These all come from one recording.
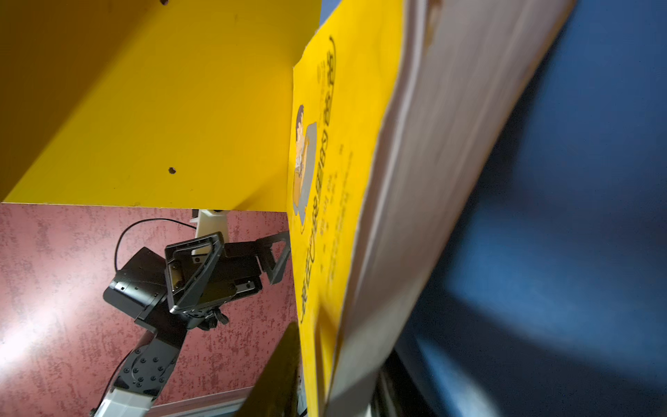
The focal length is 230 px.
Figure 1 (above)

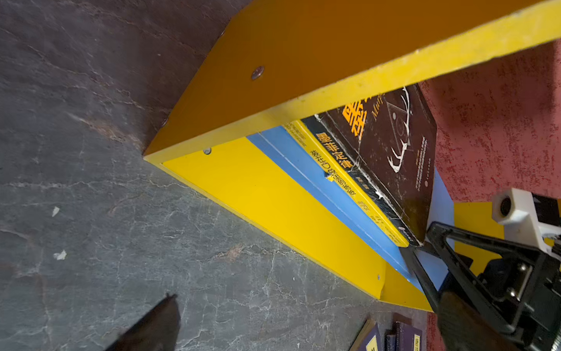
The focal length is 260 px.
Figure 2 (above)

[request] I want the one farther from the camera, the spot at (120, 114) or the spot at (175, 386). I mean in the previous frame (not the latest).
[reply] the spot at (175, 386)
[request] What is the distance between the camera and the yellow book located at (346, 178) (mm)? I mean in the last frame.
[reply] approx. 204 mm
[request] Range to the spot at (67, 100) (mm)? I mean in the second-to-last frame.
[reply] approx. 184 mm
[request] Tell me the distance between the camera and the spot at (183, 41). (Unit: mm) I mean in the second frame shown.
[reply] approx. 281 mm
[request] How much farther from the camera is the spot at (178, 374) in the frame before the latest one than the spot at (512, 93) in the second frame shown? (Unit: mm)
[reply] 232 mm
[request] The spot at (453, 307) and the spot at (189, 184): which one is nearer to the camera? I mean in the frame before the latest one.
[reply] the spot at (453, 307)
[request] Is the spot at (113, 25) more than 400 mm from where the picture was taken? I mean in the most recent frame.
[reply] no
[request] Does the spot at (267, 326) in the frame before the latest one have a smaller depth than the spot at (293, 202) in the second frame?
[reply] no
